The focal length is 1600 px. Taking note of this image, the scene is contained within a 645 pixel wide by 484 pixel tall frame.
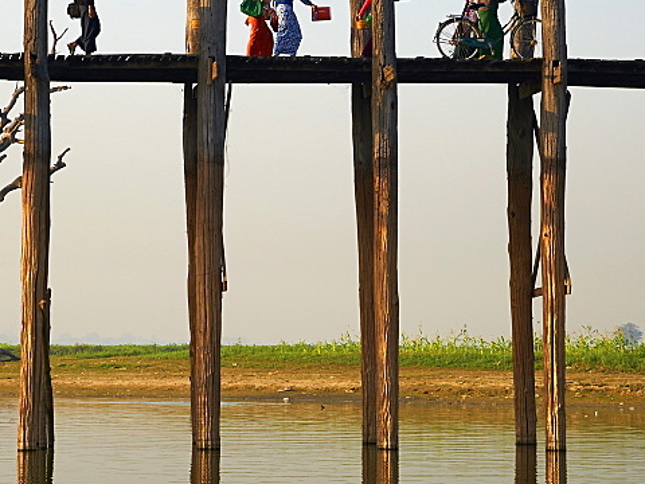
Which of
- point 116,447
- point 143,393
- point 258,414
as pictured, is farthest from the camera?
point 143,393

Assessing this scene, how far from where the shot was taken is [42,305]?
2052 centimetres

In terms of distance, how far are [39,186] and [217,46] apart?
9.68 feet

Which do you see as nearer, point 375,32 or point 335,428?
point 375,32

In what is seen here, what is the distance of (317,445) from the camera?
80.2 ft

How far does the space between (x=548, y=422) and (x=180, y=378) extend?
19.6 m

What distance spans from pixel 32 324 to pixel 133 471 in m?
2.29

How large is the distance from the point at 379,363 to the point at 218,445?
2.39 metres

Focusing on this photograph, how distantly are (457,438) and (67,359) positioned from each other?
69.3 feet

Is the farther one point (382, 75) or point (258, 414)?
point (258, 414)

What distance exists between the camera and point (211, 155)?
68.1 feet

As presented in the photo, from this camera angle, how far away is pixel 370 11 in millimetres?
21532

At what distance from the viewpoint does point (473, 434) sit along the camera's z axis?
2667 cm

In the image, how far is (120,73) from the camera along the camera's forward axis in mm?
20833

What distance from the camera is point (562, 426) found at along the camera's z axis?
70.3ft

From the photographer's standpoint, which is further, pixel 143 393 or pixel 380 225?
pixel 143 393

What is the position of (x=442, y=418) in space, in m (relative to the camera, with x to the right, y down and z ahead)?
(2.25, 3.32, 30.38)

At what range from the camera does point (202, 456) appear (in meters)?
21.1

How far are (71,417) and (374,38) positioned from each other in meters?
12.4

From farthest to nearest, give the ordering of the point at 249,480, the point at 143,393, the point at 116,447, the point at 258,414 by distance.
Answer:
the point at 143,393 → the point at 258,414 → the point at 116,447 → the point at 249,480

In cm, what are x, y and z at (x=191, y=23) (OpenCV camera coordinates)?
(-175, -292, 2122)

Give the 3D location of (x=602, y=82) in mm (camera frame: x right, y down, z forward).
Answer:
(3919, -2234, 22561)

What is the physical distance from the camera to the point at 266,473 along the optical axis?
2038cm
